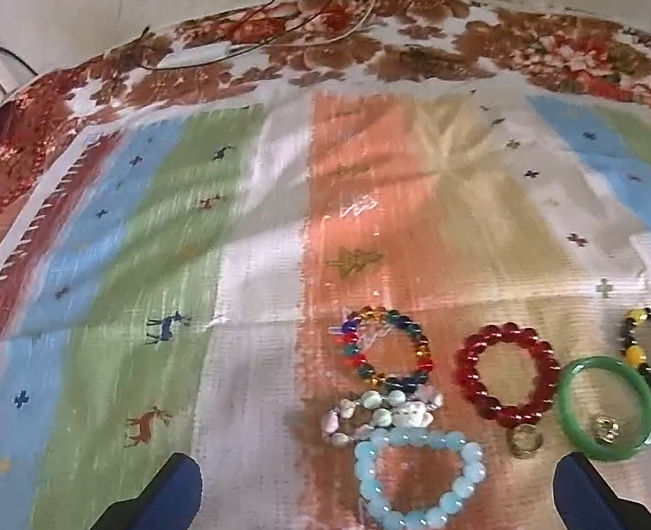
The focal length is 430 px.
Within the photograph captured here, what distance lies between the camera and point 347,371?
0.874 ft

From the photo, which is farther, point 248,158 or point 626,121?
point 626,121

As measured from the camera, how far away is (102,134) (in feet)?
2.005

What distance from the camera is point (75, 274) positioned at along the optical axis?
14.52 inches

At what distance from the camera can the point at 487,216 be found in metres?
0.365

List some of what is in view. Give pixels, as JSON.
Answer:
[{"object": "pale blue bracelet", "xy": [418, 481]}, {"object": "white stone bracelet", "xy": [381, 414]}]

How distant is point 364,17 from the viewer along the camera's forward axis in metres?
0.785

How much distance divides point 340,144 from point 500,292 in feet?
0.854

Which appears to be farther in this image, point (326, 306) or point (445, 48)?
point (445, 48)

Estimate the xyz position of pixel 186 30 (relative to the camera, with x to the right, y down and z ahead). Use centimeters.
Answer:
(-31.7, -52.7, 82.8)

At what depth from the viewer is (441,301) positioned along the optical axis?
299 millimetres

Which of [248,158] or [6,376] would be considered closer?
[6,376]

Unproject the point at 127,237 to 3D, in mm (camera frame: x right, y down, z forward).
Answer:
(-195, -33, 397)

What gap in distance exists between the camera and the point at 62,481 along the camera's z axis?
0.723ft

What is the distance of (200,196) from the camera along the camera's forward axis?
0.433m

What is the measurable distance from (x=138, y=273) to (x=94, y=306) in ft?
0.158

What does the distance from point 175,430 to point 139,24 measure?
972 millimetres

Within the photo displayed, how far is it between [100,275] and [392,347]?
270mm
